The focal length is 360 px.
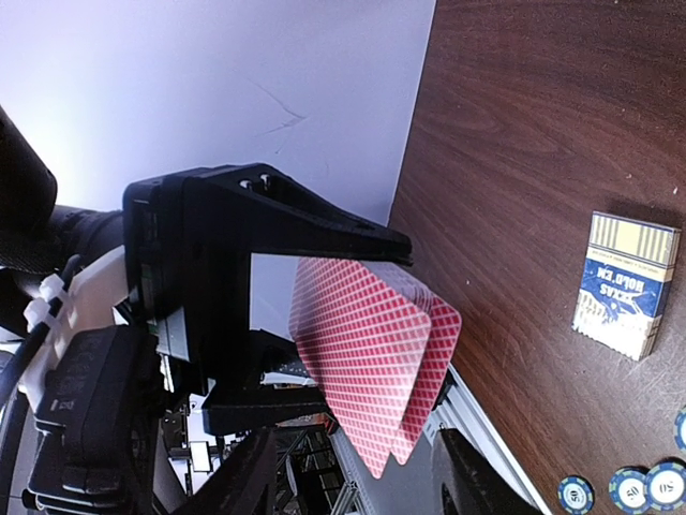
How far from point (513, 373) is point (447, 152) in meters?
0.260

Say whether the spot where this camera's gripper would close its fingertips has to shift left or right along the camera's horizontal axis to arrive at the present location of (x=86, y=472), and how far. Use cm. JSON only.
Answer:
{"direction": "left", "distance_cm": 5.0}

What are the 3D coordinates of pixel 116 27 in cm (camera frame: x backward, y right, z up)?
(-34.2, -30.2, 29.6)

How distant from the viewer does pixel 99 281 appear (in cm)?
10.0

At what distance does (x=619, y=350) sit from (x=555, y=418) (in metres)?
0.106

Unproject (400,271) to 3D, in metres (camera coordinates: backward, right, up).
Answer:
(-0.118, 0.017, -0.006)

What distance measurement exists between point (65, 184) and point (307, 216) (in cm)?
53.4

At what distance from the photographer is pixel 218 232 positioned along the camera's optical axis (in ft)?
0.373

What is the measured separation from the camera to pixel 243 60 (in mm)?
425

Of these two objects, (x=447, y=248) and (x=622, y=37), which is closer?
(x=622, y=37)

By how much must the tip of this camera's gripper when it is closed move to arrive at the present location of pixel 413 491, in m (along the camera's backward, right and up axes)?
(-0.399, 0.102, -0.324)

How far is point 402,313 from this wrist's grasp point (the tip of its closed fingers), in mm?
41

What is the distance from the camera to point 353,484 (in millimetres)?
726

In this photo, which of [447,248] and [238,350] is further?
[447,248]

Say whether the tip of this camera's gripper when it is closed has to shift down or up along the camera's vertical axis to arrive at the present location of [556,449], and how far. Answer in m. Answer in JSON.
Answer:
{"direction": "down", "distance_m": 0.121}

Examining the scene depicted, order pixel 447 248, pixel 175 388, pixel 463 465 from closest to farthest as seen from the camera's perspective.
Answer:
pixel 463 465
pixel 175 388
pixel 447 248

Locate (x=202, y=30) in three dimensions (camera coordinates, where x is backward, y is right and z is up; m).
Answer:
(-0.386, -0.190, 0.292)

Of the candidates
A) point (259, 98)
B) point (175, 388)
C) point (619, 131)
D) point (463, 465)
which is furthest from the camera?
point (259, 98)

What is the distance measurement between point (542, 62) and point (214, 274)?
0.315 metres

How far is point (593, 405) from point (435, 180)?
1.024 feet

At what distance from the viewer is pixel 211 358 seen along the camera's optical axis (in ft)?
0.507

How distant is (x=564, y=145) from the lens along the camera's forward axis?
25.7 cm

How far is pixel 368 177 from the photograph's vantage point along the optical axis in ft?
1.884

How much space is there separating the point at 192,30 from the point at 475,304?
1.595 ft

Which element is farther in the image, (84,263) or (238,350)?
(238,350)

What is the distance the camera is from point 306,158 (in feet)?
1.742

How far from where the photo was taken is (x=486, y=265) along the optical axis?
0.361m
